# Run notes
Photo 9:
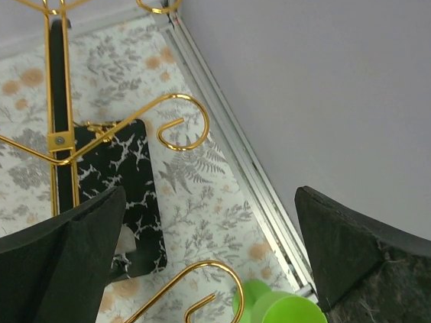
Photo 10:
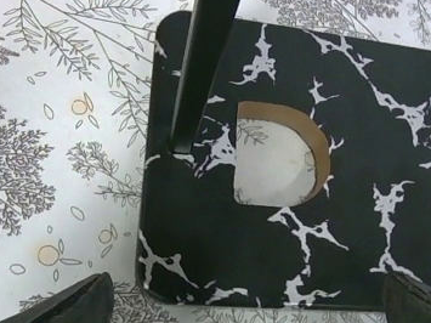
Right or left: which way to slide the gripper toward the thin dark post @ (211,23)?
Left
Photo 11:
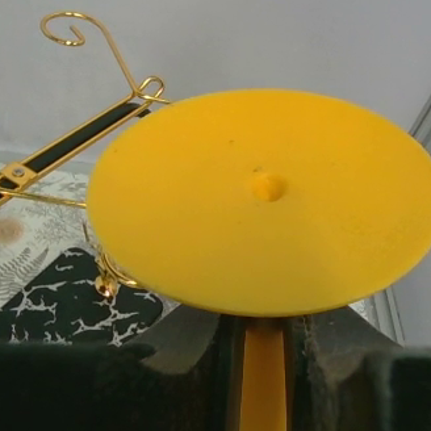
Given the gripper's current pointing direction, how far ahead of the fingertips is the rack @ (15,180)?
5.4 inches
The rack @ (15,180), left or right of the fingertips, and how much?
Left 6.6 inches
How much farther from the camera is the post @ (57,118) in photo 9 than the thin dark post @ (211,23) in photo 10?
4.6 inches
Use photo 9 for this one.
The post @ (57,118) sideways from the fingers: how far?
Left 5.0 inches
